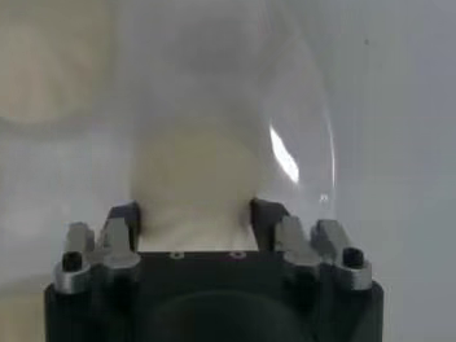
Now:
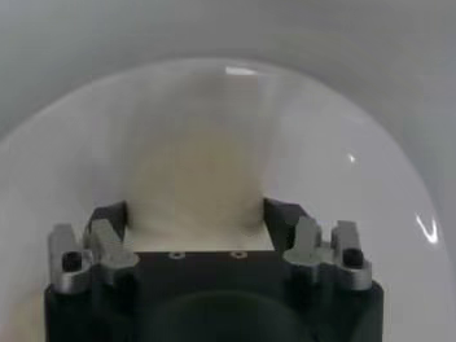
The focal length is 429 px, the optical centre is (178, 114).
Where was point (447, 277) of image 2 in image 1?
[327, 132]
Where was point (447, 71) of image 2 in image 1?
out of view
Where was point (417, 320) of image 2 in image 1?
[297, 181]
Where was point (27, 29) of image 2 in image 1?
out of view
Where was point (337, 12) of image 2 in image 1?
out of view
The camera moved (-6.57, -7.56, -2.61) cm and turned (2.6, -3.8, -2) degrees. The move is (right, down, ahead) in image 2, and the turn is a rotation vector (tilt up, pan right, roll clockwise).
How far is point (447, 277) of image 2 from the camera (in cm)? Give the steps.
Same point in image 1: (327, 132)
Lens distortion: small
Without the rotation = (327, 132) rotated by (-2.6, 3.8, 2) degrees = (359, 158)
Disparity in y = 158 − 277 = -119 px
Pixels from centre = 158 − 114 = 44 px
Depth = (focal length × move down − pixels from centre × move ahead) ÷ disparity = (429 × (-7.56) − 44 × (-2.61)) ÷ (-119) = (-3243.24 − (-114.84)) ÷ (-119) = -3128.4 ÷ (-119) = 26.3 cm
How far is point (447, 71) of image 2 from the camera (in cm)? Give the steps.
Same point in image 1: out of view, so can't triangulate
Depth ≈ 28.7 cm
